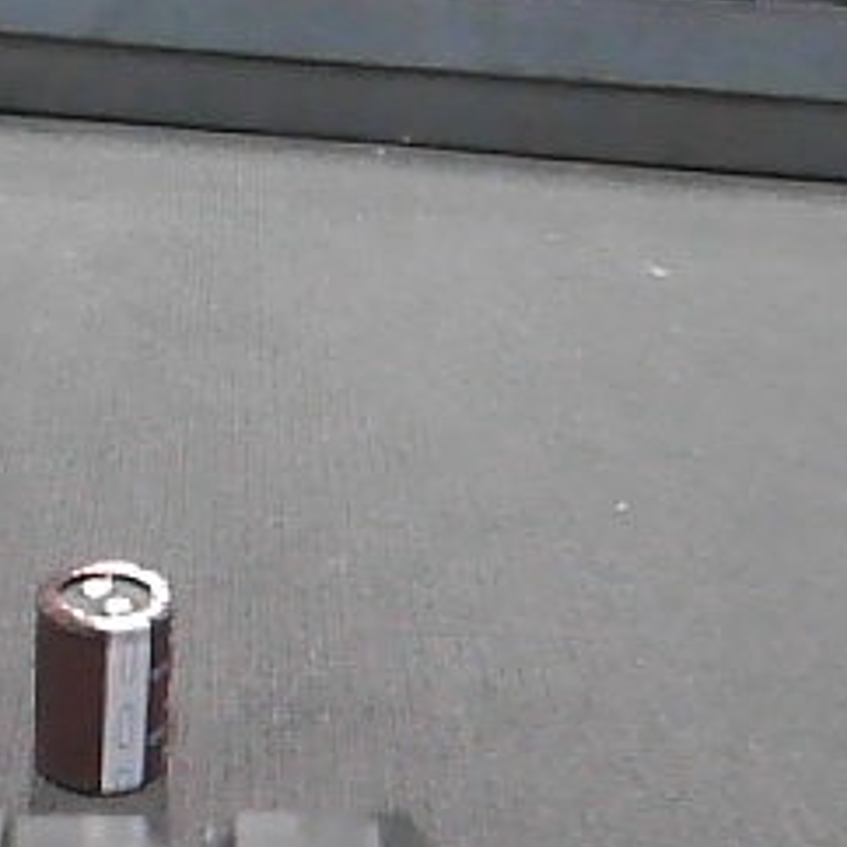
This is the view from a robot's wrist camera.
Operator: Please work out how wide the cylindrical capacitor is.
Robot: 28 mm.
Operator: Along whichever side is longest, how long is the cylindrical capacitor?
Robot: 50 mm.
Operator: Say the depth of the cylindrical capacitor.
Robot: 360 mm.
